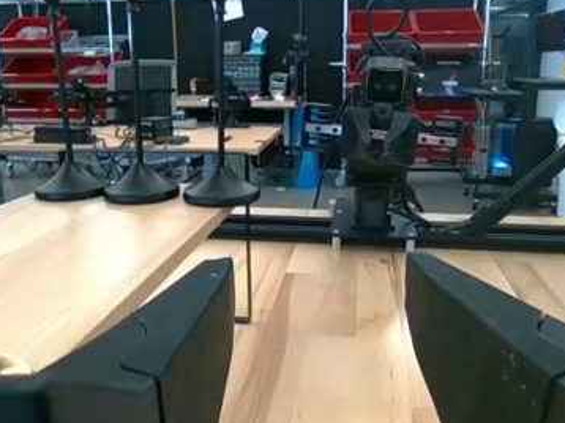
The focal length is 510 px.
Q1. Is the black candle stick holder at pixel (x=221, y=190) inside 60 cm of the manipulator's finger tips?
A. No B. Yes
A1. B. Yes

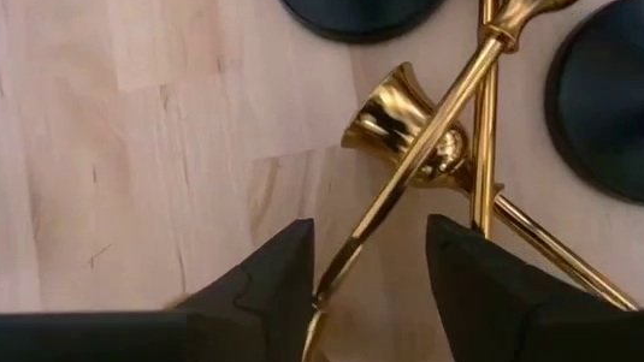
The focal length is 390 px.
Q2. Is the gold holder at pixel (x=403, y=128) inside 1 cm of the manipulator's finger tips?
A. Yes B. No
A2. B. No

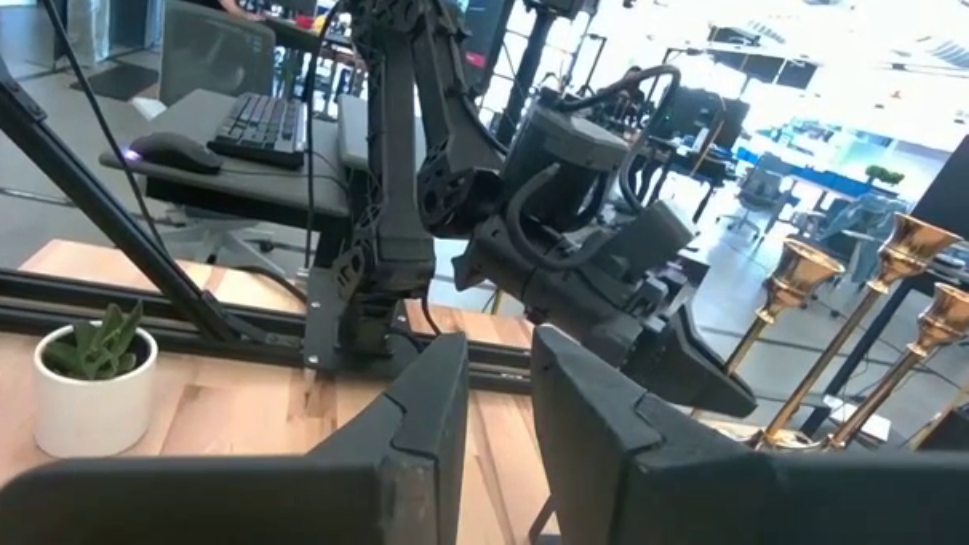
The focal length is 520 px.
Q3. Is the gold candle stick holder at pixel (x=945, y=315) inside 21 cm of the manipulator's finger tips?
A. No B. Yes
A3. A. No

